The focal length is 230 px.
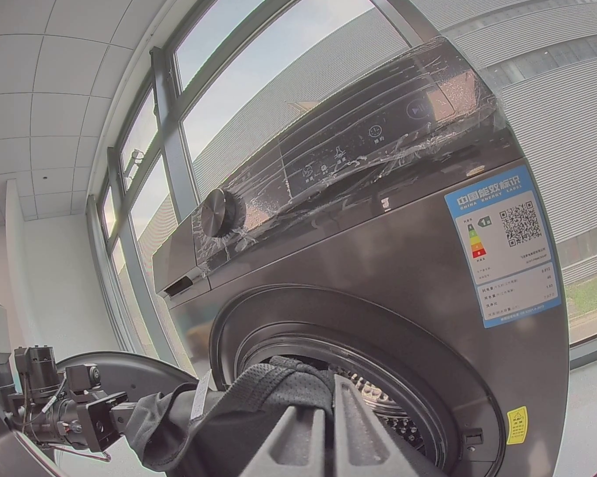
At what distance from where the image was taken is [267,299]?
0.884 feet

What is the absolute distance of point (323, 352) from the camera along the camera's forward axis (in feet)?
0.761

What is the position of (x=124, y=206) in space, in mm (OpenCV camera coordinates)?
(-2066, -403, 2362)

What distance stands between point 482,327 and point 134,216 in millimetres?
2927

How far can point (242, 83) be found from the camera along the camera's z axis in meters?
1.199

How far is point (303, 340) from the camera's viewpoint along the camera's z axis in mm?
247

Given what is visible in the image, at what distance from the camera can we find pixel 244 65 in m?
1.182

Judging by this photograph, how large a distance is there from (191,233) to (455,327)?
35.6 cm

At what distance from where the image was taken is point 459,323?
148 millimetres

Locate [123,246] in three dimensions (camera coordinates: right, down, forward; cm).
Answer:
(-212.1, 5.8, 241.5)

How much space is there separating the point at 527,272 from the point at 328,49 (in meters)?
1.181

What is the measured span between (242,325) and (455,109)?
0.340 metres

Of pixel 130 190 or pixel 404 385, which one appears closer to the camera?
pixel 404 385

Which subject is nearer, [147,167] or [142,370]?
[142,370]

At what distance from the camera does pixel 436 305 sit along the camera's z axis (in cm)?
15.8

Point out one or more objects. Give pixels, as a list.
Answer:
- fabric (254, 413)

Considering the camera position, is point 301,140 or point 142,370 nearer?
point 301,140

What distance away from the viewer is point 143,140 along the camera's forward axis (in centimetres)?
194.2
